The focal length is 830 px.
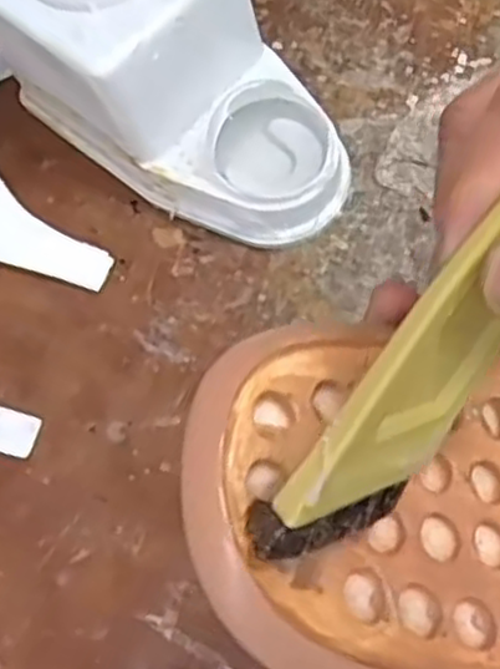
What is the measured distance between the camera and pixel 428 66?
19.23 inches

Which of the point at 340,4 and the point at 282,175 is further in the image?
the point at 340,4

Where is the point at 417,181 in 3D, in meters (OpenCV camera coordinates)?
(0.097, -0.088, 0.463)

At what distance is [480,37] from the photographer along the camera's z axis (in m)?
0.493

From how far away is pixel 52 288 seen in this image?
0.475 m

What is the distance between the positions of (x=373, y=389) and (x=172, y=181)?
0.307 metres

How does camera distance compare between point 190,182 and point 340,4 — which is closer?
point 190,182

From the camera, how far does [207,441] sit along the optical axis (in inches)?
7.14

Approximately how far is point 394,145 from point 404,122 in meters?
0.017

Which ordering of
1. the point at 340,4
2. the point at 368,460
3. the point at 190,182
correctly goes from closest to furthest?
1. the point at 368,460
2. the point at 190,182
3. the point at 340,4

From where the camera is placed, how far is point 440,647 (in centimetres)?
18.6

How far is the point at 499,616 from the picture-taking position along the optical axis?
198 millimetres

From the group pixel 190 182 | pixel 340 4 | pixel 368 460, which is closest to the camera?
pixel 368 460

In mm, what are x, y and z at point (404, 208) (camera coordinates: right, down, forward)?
(89, -72, 460)

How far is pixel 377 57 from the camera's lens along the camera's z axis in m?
0.498

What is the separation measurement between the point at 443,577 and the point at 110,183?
35.2cm

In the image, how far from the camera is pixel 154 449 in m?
0.438

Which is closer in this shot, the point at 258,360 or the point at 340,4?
the point at 258,360

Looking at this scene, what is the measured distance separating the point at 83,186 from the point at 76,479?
0.167 meters

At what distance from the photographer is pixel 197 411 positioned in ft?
0.605

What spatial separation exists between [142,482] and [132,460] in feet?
0.040

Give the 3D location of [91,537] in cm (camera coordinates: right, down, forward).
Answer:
(-7.3, 9.5, 42.9)

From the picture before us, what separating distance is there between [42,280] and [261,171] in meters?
0.134
